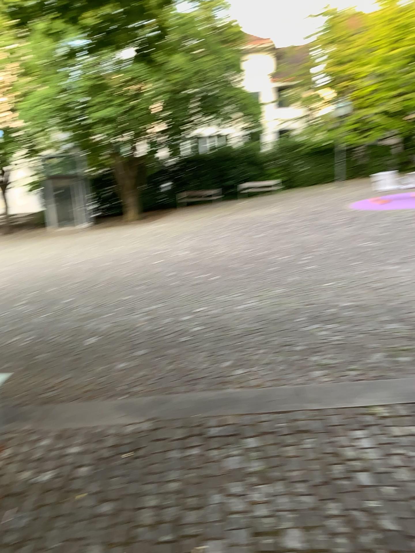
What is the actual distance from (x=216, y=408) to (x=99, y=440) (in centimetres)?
76

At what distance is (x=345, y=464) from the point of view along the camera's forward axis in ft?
7.65

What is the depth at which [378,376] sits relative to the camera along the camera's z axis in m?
3.39

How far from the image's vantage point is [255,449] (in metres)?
2.53

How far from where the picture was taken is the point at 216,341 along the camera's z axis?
466 cm

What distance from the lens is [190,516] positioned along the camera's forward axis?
82.0 inches

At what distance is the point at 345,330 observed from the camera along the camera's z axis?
442 centimetres

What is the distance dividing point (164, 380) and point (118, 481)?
59.9 inches

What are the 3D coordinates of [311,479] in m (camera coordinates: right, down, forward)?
(0.50, 1.00, 2.25)

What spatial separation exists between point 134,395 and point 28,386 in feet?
3.63

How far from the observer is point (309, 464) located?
2359 mm

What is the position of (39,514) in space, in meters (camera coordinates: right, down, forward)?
(-0.81, 1.14, 2.19)

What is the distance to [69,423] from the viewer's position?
3.04 m

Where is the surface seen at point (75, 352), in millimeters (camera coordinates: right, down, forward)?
(-1398, 814, 4852)

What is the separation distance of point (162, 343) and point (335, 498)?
9.55 feet

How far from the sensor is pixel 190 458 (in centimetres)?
251

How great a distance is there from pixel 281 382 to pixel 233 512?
1543mm
